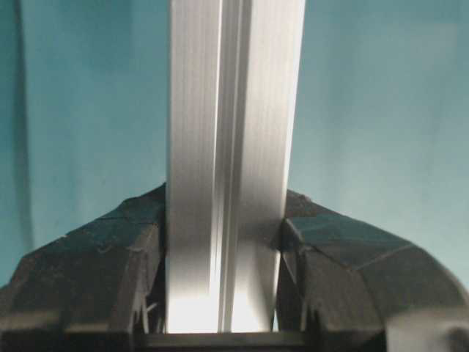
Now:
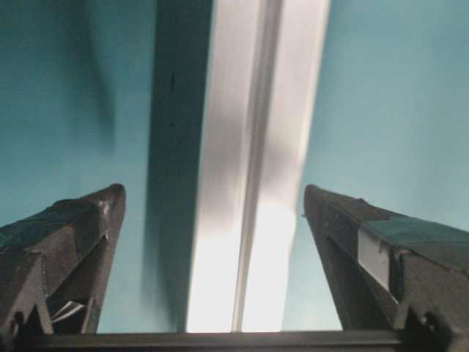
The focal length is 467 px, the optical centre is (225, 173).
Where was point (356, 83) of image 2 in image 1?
[306, 18]
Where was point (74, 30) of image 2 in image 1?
out of view
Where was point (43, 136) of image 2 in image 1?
[136, 52]
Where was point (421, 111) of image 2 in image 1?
[343, 34]
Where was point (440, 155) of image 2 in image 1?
[355, 59]
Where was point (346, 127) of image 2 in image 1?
[301, 43]
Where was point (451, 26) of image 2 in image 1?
out of view
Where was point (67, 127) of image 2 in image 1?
[148, 47]
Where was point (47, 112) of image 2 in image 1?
[138, 39]
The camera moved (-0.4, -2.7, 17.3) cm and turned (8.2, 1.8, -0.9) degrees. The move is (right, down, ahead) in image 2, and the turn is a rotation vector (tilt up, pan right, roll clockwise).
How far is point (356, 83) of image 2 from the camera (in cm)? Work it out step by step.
In image 1: (306, 18)
Lens distortion: small
With the camera's turn undone = (306, 18) rotated by (-8.2, -1.8, 0.9) degrees = (290, 91)
Shift in x = 290 − 356 = -66 px
Pixels from centre = 290 − 225 = 65 px
Depth = (focal length × move right − pixels from centre × move ahead) / shift = (467 × (-0.4) − 65 × 17.3) / (-66) = (-186.8 − 1124.5) / (-66) = -1311.3 / (-66) = 19.9 cm
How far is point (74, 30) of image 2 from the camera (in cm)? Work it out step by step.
In image 1: out of view, so can't triangulate
Depth ≈ 18.2 cm
